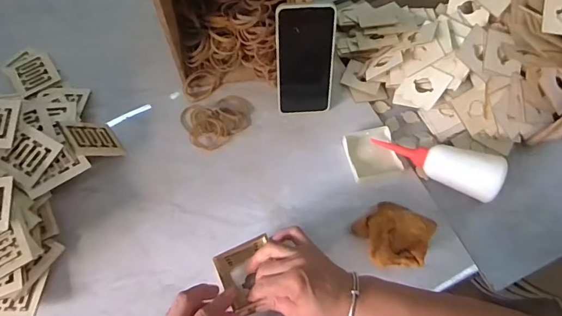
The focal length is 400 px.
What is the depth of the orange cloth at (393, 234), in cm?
52.7
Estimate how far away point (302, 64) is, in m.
0.573
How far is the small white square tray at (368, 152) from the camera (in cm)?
59.8
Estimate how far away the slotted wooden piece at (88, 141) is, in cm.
58.2
